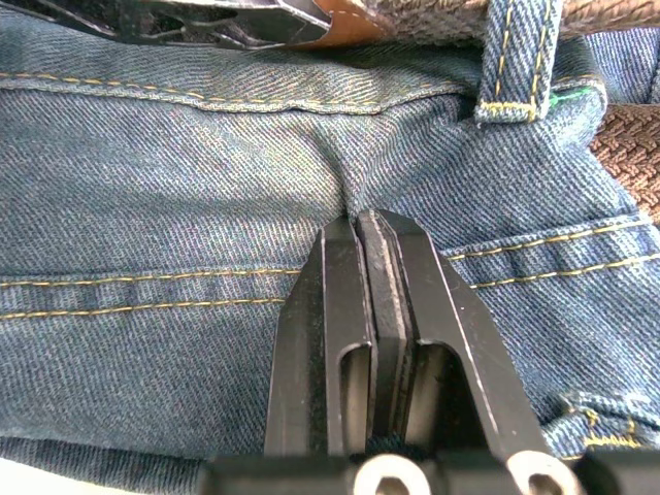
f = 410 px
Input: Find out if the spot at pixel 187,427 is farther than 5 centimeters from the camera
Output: yep
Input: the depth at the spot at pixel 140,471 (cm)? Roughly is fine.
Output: Estimated at 8 centimeters.
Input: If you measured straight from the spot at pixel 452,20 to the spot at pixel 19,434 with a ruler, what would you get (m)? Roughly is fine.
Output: Estimated: 0.13 meters.
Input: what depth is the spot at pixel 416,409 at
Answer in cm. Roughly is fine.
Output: The depth is 6 centimeters.
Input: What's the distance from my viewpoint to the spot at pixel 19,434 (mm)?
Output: It's about 80 millimeters away.
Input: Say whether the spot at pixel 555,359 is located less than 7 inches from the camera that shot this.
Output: yep
